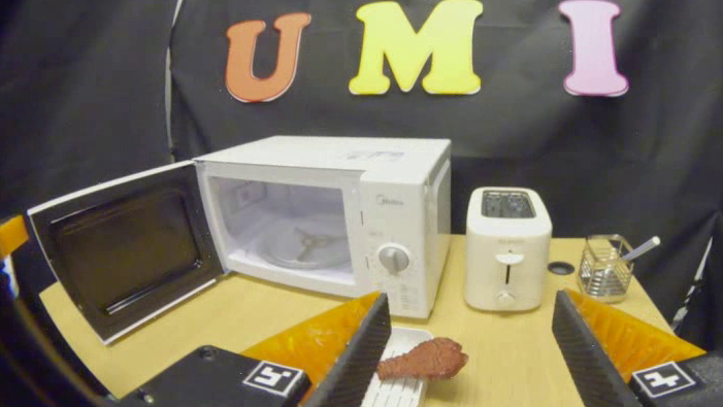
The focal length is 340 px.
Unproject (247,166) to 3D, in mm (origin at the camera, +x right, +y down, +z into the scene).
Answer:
(-186, -60, 508)

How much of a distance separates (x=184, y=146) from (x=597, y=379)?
1164mm

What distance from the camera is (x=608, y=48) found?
552 mm

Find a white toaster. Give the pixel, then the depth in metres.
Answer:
(506,248), 0.421 metres

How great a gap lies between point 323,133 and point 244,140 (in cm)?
26.1

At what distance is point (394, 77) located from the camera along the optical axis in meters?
0.812

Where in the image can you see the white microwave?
[392,202]

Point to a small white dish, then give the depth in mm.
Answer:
[398, 401], 293 mm

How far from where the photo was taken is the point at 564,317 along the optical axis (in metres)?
0.115

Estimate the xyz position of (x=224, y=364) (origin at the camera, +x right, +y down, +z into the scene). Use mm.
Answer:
(-47, 56, 86)

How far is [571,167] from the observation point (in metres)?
0.689

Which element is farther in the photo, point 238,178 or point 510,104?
point 510,104

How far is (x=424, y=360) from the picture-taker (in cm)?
29.7

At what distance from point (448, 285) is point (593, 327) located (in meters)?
0.481

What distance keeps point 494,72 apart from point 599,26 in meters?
0.318

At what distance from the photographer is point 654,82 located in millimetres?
521

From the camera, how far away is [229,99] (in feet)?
3.067

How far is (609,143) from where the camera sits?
0.628 meters

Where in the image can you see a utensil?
(606, 267)
